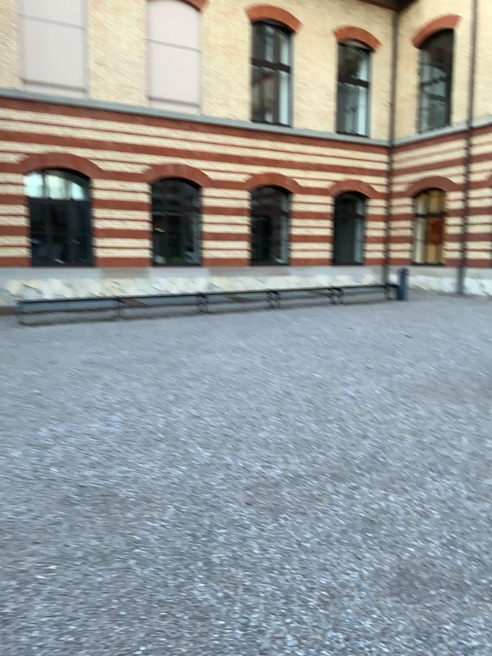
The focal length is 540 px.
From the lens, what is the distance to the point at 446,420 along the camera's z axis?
4.81 m

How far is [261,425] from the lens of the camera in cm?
473

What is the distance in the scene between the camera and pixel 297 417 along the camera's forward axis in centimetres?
492

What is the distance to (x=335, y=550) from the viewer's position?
278 centimetres

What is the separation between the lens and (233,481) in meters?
3.60

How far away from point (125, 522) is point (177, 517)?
0.29m

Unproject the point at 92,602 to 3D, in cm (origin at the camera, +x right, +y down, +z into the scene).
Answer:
(-67, 124, 238)

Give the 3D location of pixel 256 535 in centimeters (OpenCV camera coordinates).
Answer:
(6, 116, 292)

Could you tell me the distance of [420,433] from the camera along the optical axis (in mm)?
4508

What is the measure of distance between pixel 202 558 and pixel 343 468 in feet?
4.71

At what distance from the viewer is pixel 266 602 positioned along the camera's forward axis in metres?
2.40

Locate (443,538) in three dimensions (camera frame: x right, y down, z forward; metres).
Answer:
(1.07, 1.17, 2.92)

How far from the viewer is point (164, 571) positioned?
2.60m

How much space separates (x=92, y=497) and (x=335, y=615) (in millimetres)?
1707

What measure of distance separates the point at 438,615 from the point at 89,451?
8.88 feet

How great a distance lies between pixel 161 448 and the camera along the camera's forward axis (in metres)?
4.19
